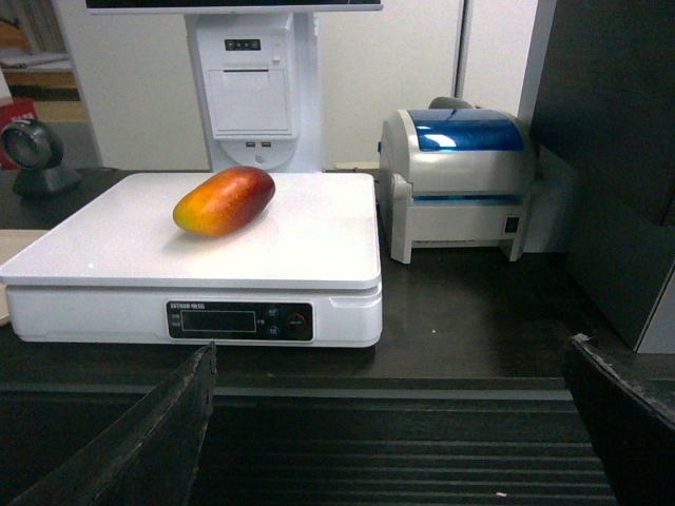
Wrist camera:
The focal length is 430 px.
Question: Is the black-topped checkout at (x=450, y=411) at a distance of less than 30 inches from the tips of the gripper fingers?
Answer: Yep.

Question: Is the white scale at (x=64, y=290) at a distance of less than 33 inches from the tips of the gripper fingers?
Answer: Yep.

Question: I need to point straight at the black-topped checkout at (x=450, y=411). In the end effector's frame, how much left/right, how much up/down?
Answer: Right by 3.4 inches, down by 10.1 inches.

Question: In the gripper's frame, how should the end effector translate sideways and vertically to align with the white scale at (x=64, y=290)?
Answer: Left by 10.6 inches, down by 5.7 inches.

